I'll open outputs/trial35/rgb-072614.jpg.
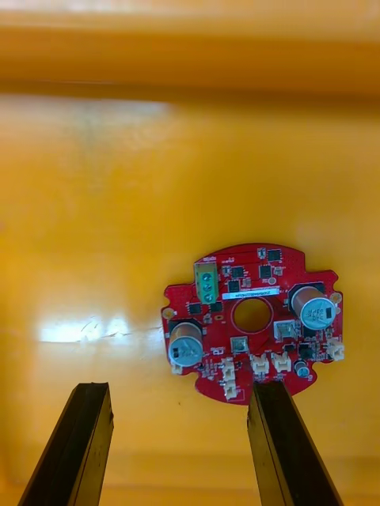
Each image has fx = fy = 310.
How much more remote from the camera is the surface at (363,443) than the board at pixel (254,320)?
around 1.6 inches
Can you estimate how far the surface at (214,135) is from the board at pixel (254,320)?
around 3.8 inches
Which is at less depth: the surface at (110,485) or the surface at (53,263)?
the surface at (53,263)
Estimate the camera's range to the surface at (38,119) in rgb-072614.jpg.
around 5.2 inches
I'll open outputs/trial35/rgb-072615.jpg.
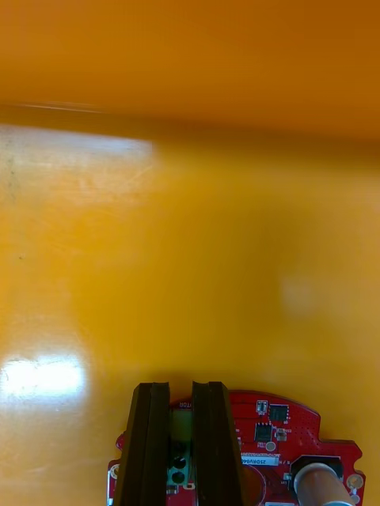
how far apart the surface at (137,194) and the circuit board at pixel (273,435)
around 3.7 inches
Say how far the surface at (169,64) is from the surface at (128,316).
around 3.0 inches
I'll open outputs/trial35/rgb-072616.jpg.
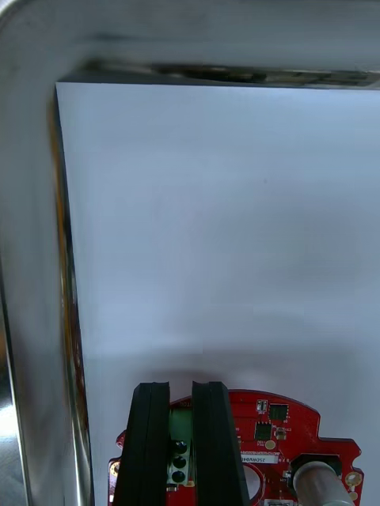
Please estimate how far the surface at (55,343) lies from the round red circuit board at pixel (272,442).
around 3.7 inches
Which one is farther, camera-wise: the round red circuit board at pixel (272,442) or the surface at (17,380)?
the round red circuit board at pixel (272,442)
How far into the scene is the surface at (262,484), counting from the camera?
around 4.9 inches
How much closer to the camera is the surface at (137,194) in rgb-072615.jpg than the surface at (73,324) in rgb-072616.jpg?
1.1 inches
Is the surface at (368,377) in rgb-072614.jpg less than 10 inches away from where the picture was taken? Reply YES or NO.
YES
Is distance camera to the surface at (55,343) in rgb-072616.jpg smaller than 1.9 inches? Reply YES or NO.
NO
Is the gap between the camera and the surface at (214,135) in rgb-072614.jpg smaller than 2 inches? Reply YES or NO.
NO
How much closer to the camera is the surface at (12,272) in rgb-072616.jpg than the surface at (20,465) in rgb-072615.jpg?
0.9 inches
